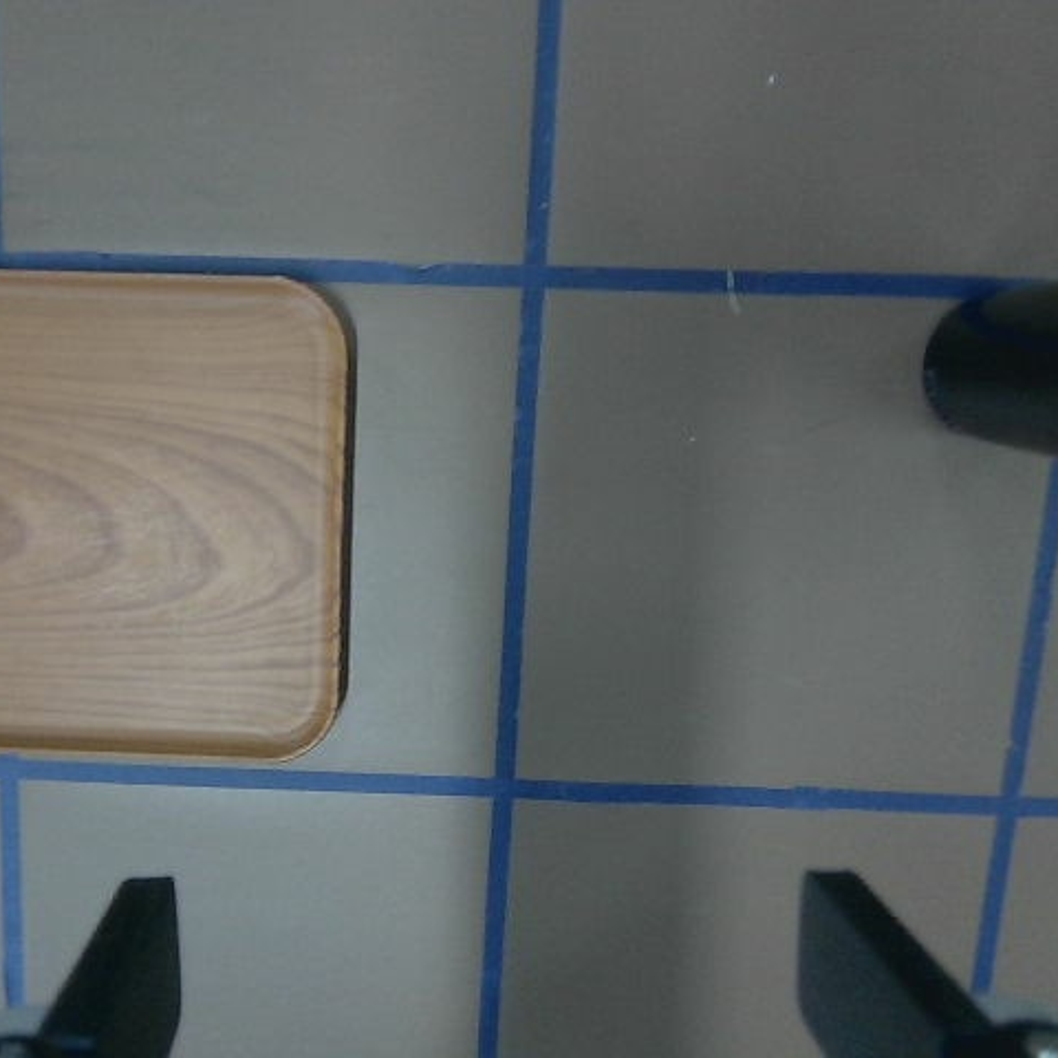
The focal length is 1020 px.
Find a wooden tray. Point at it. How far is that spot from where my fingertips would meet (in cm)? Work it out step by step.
Where the fingertips would meet: pixel (482, 898), depth: about 16.0 cm
Wooden tray: pixel (16, 508), depth: about 47.5 cm
Forward = object depth - fingertip depth = 47.5 - 16.0 = 31.5 cm
Right of the fingertips: about -19.4 cm
Down from the fingertips: about -6.7 cm
Total distance = sqrt(forward^2 + right^2 + down^2) = sqrt(31.5^2 + (-19.4)^2 + (-6.7)^2) = 37.6 cm
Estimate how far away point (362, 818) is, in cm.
49.9
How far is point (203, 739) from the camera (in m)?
0.493
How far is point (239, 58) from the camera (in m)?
0.439
